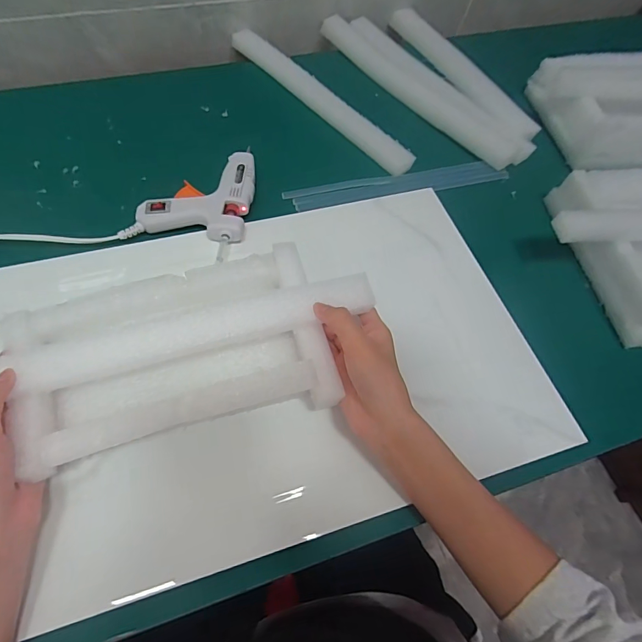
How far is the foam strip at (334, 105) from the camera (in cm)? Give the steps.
Opposite edges: (235, 32), (409, 169)
Real size ≈ 28.5 cm
Size in pixels = sqrt((409 - 235)^2 + (169 - 32)^2) = 221 px
Focal length ≈ 400 px
Depth = focal length * real size / size in pixels = 400 * 28.5 / 221 = 51.6 cm
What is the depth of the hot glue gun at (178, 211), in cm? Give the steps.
Opposite edges: (118, 234), (244, 234)
Real size ≈ 13.4 cm
Size in pixels = 244 - 118 = 126 px
Depth = focal length * real size / size in pixels = 400 * 13.4 / 126 = 42.5 cm
